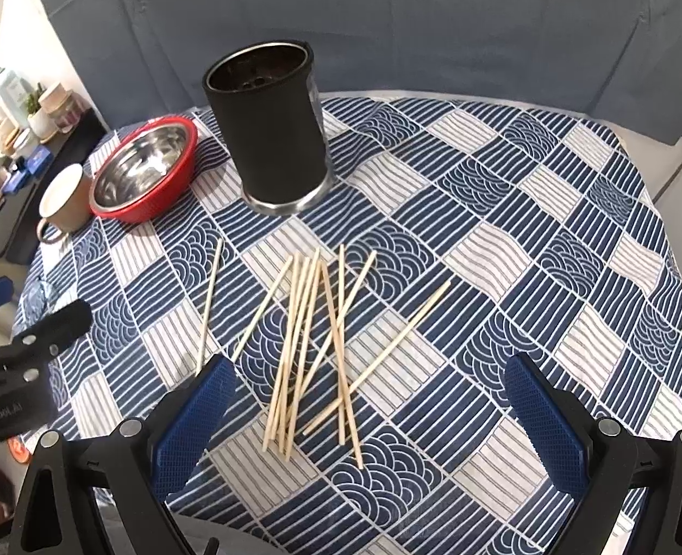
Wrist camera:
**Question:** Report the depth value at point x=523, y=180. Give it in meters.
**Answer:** 0.358 meters

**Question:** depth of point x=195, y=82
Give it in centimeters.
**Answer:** 44.7 centimeters

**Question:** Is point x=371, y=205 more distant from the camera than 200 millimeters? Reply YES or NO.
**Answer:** YES

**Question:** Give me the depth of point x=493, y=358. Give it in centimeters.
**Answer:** 27.2 centimeters

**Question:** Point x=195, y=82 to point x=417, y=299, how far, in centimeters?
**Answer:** 48.6 centimeters

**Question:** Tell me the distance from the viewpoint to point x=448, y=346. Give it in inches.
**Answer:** 11.2 inches

